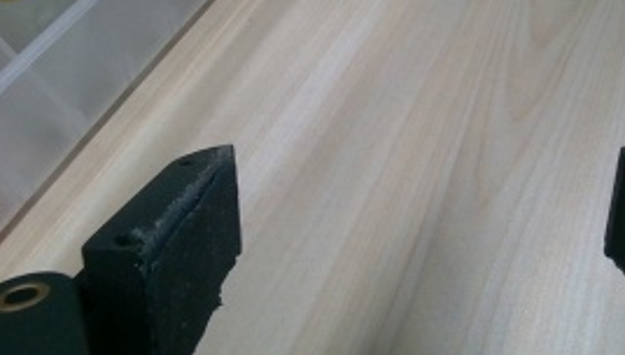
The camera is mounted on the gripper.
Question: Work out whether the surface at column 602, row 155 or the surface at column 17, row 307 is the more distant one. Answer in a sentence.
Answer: That's the surface at column 602, row 155.

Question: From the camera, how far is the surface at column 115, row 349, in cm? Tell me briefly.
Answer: Depth: 7.0 cm.

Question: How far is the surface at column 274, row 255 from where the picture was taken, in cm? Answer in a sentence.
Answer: That's 16.5 cm.

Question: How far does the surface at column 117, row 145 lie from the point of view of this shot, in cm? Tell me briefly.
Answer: About 18.5 cm.

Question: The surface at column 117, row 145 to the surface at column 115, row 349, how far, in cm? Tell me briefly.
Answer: Roughly 12.7 cm.

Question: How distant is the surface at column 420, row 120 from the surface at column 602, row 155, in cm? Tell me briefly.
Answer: Around 7.0 cm.

